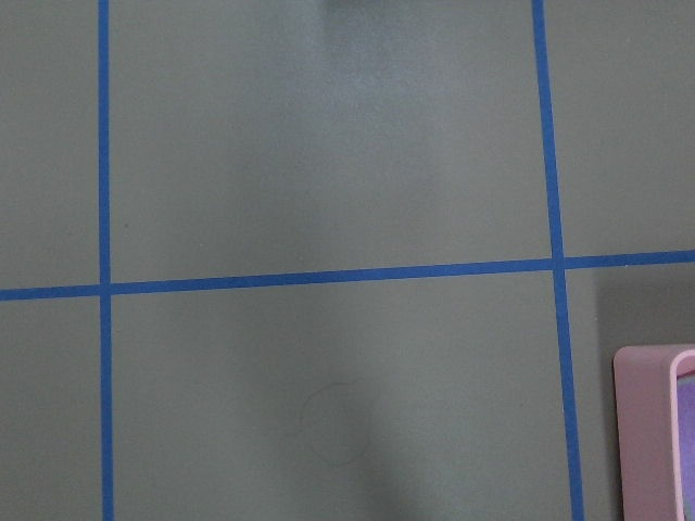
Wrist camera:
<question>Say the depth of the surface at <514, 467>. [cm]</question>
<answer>About 42.3 centimetres</answer>
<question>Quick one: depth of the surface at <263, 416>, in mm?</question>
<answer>About 434 millimetres</answer>
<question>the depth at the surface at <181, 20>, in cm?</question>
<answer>About 46.7 centimetres</answer>
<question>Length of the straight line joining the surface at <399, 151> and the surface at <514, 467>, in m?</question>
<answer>About 0.289 metres</answer>
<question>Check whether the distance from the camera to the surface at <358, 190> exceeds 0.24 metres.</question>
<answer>Yep</answer>
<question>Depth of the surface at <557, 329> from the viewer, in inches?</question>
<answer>About 16.9 inches</answer>
